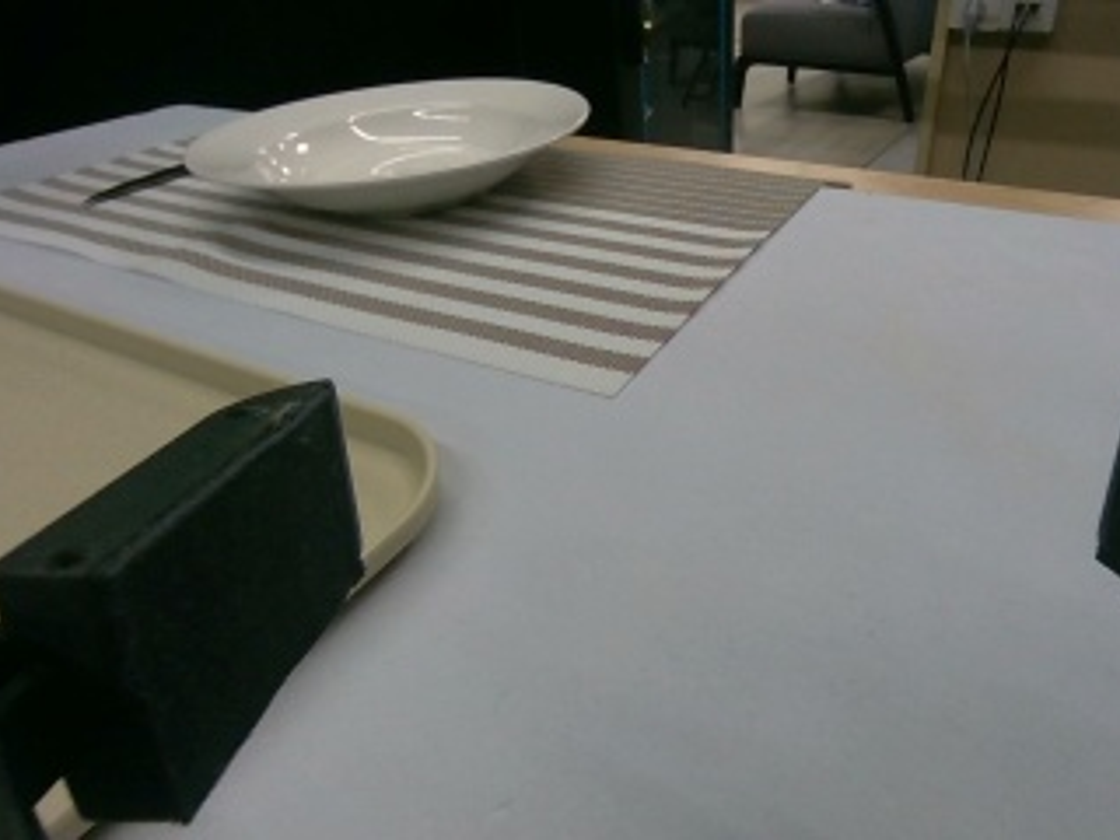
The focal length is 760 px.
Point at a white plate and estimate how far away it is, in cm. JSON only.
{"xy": [393, 148], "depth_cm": 46.8}
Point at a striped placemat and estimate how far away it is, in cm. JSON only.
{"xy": [544, 281], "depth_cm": 32.6}
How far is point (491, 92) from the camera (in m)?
0.482
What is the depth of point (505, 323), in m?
0.297
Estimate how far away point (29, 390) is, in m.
0.262
